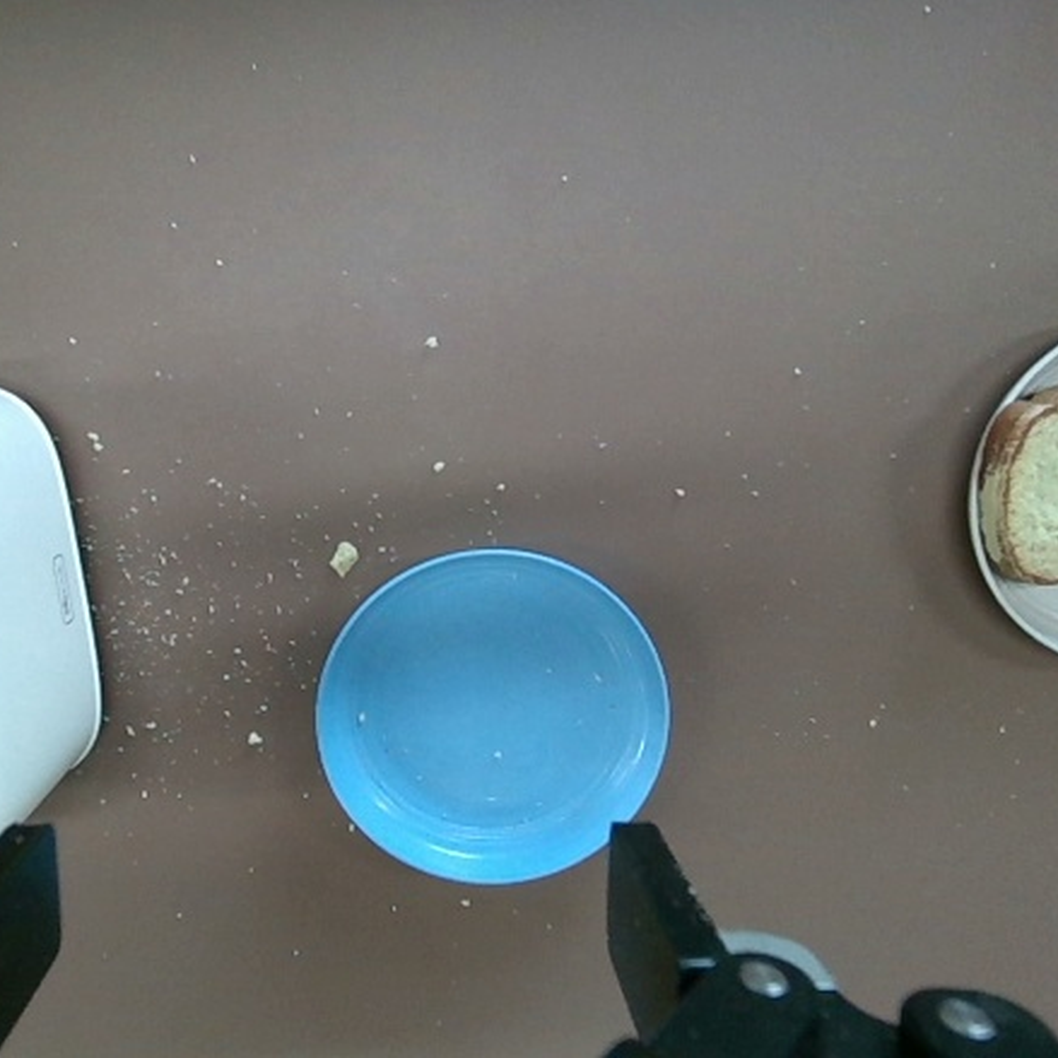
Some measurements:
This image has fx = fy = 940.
What's the actual width across the blue plate? Answer: about 199 mm
